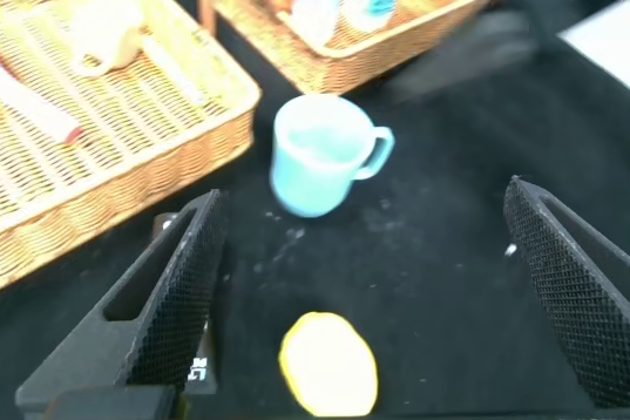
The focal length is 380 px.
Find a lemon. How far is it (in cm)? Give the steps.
Location: (331, 364)
Opposite edges: (279, 364), (376, 364)
Size in pixels = 376 − 279 = 97 px
Real size ≈ 6.8 cm
Depth = focal length × real size / size in pixels = 380 × 6.8 / 97 = 26.6 cm
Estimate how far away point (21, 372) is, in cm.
25.3
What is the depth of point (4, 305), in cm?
27.1
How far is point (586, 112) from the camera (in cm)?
58.5
